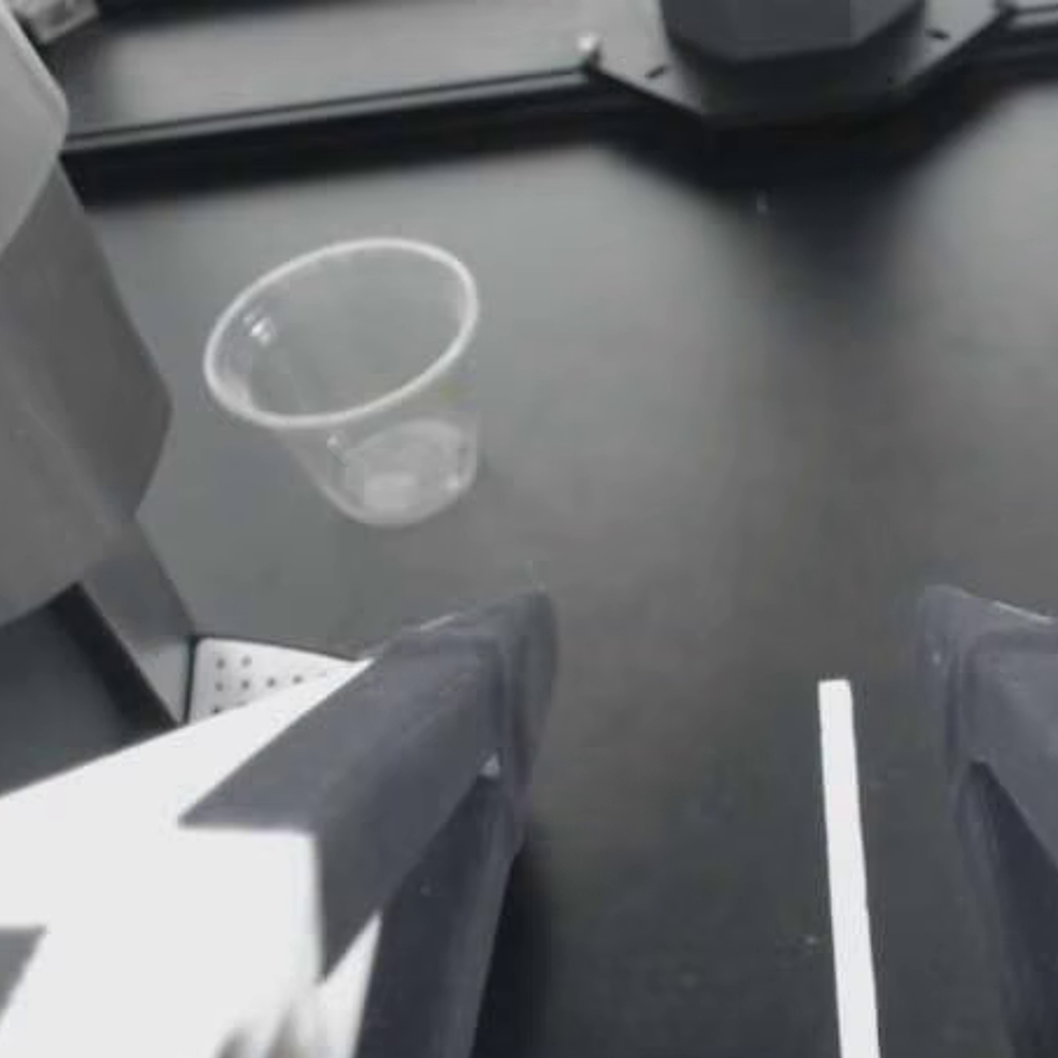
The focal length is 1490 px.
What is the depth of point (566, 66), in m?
0.648
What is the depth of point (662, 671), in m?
0.460
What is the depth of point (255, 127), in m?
0.651
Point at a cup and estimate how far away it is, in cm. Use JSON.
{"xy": [339, 351], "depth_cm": 52.2}
